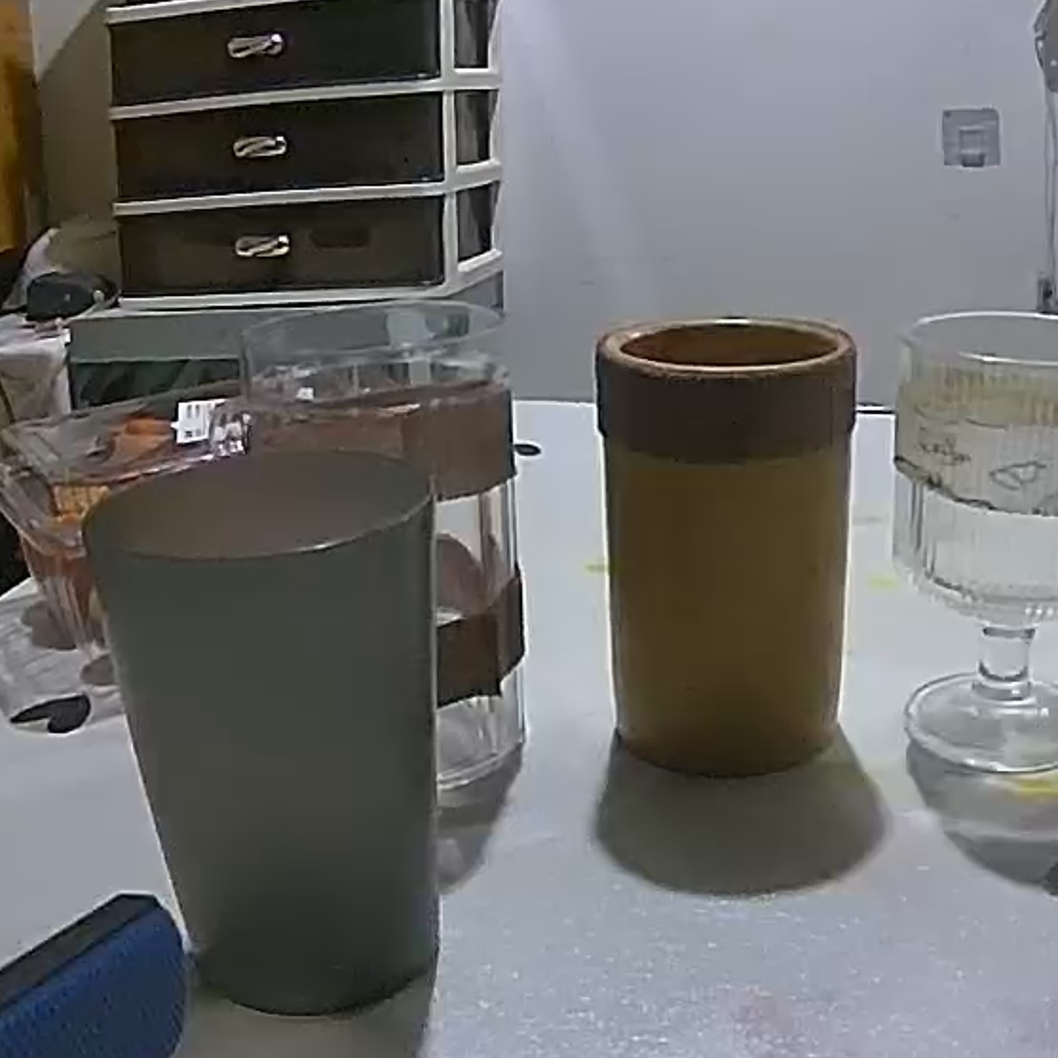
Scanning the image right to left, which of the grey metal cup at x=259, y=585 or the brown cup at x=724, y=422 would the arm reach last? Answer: The grey metal cup
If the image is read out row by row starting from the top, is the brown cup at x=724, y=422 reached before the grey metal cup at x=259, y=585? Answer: Yes
